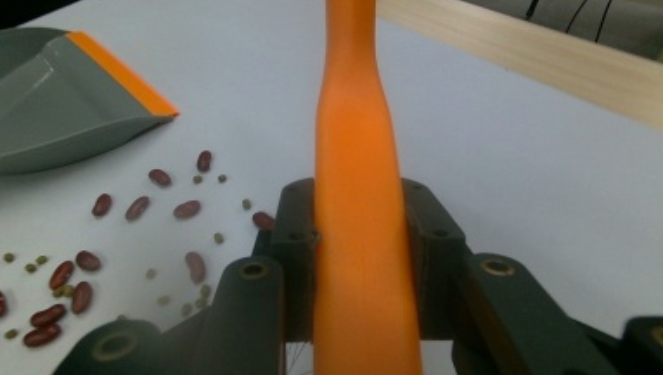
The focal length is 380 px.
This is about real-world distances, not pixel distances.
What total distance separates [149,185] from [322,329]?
18.1 centimetres

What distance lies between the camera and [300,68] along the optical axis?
27.9cm

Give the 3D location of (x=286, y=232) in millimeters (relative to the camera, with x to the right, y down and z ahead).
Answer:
(-10, 10, 81)

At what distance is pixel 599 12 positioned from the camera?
1.12 m

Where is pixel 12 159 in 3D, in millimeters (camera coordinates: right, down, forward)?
(-183, -16, 207)

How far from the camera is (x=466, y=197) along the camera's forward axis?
19.8cm

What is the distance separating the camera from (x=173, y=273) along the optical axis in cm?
18.1

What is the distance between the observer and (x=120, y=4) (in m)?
0.37

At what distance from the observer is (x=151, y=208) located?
20.7cm

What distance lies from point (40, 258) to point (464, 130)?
0.24 meters

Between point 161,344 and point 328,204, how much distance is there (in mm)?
42

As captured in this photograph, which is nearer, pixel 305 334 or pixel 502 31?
pixel 305 334

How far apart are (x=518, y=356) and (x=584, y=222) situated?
16.4 cm

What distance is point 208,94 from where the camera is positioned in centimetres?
26.8

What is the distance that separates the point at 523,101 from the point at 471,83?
34 millimetres

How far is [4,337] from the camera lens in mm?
166

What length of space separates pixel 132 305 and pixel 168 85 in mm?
172

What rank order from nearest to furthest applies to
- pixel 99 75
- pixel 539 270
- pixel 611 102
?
pixel 539 270 → pixel 611 102 → pixel 99 75

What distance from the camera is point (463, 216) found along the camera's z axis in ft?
0.62

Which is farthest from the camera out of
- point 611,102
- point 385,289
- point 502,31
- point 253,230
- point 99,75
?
point 502,31

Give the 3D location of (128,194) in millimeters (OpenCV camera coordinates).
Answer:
(-119, 4, 215)

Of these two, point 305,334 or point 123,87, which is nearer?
point 305,334

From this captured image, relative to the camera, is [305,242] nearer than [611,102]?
Yes
